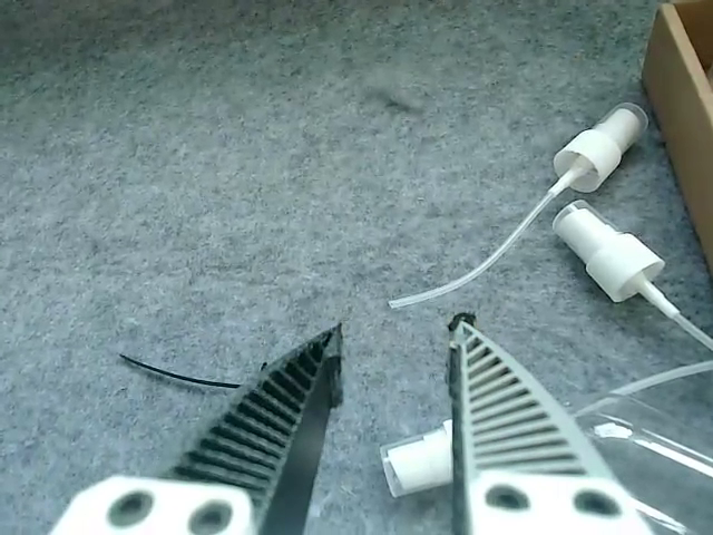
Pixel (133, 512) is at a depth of 0.075 metres.
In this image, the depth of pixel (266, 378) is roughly 0.114 metres.
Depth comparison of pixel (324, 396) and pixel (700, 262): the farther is pixel (700, 262).
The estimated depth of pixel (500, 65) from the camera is 0.279 metres.
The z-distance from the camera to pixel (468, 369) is 0.114 metres.
